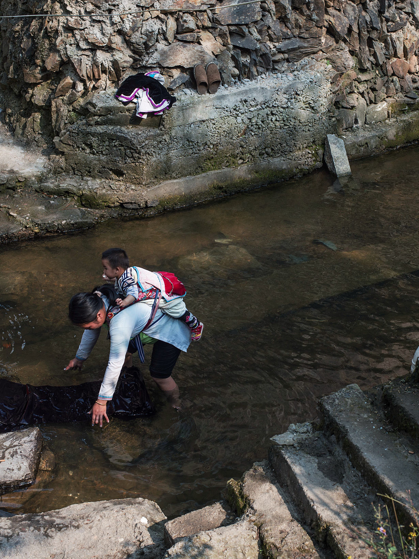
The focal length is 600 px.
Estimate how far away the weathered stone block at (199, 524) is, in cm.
292.8
